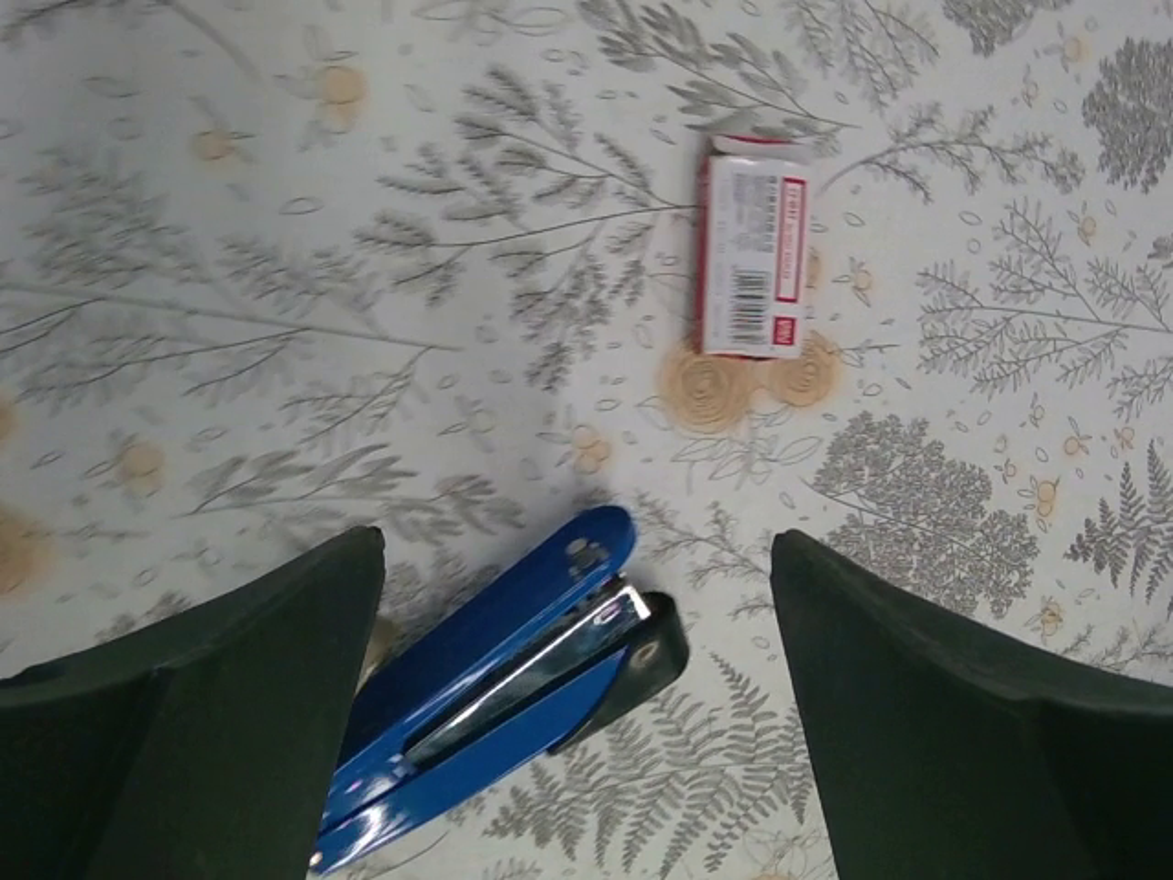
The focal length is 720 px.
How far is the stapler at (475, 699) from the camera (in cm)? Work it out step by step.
Physical size: about 5.4 cm
Edges: (432, 632), (518, 766)
Size in pixels = sqrt((518 - 432)^2 + (766 - 632)^2) = 159 px
Distance from the camera = focal length * physical size / size in pixels = 720 * 5.4 / 159 = 24.5 cm
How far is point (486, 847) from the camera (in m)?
0.270
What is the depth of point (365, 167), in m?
0.223
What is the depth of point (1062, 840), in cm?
6.2
